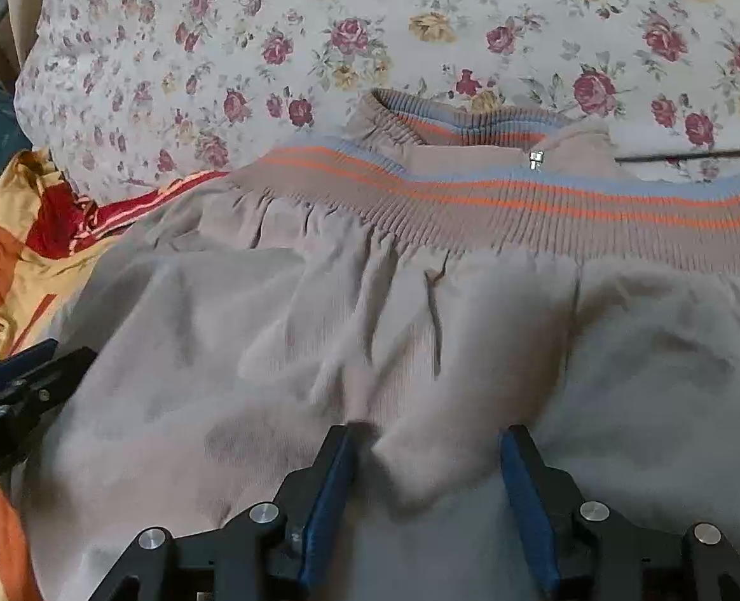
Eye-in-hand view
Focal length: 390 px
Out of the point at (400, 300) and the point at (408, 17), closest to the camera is the point at (400, 300).
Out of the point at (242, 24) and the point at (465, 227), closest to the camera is the point at (465, 227).
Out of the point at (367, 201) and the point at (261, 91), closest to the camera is the point at (367, 201).
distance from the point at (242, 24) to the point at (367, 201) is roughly 22.7cm
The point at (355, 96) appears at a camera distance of 24.0cm.
